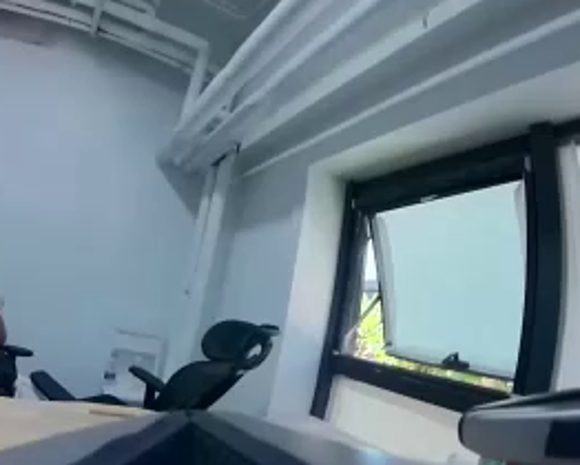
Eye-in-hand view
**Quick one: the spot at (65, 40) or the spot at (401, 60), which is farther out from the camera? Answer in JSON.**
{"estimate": "spot at (65, 40)"}

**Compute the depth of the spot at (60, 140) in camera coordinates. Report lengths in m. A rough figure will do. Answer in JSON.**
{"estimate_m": 1.7}

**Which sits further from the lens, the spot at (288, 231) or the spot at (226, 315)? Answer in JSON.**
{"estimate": "spot at (226, 315)"}

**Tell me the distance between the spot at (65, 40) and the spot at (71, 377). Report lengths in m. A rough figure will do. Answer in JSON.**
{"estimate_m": 2.3}

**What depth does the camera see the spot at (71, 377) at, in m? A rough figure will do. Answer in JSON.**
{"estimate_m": 1.6}

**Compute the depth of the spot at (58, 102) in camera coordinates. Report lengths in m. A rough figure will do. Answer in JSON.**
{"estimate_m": 1.8}

